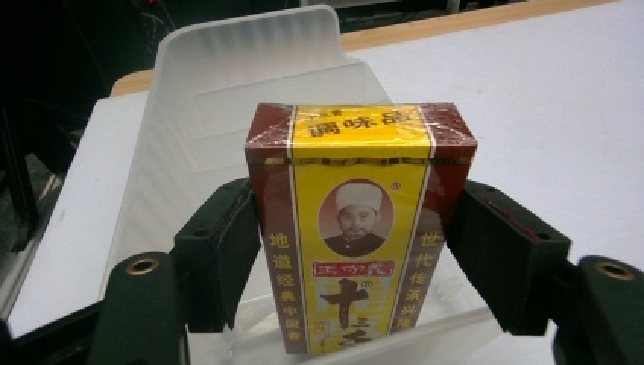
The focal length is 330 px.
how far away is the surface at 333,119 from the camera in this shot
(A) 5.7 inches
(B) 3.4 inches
B
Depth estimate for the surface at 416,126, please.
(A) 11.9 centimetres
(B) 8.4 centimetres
B
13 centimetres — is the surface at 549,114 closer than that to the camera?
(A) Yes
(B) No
B
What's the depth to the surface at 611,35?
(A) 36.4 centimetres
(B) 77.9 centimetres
A
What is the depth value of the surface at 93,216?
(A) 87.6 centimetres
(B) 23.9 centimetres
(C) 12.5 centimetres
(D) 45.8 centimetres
B
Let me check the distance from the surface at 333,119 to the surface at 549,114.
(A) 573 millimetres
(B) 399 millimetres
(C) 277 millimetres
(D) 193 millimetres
C
